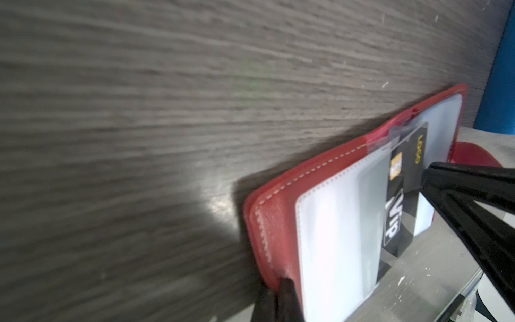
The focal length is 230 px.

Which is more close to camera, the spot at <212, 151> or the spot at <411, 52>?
the spot at <212, 151>

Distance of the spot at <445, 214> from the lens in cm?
around 12.6 centimeters

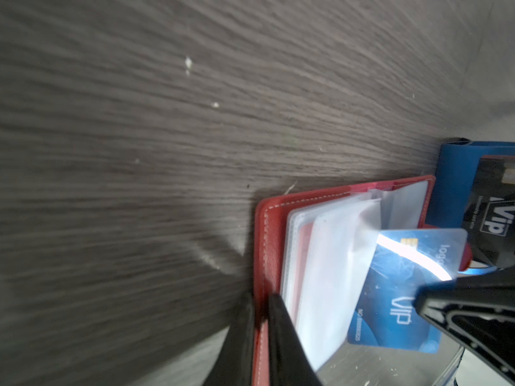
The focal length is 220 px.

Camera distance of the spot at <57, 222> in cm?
around 5.3 centimeters

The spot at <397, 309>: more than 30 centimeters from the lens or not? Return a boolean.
false

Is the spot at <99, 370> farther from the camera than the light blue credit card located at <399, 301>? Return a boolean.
false

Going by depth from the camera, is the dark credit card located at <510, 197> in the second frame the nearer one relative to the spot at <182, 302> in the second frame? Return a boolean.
false

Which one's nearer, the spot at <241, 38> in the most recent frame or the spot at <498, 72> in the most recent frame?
the spot at <241, 38> in the most recent frame

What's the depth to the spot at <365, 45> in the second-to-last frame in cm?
around 8.3 centimeters

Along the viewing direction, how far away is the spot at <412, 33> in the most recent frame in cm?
around 11.3 centimeters

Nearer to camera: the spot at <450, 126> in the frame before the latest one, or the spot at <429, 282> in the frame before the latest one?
the spot at <450, 126> in the frame before the latest one

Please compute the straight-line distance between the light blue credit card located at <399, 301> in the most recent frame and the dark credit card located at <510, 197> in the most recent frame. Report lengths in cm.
around 13.6 centimeters

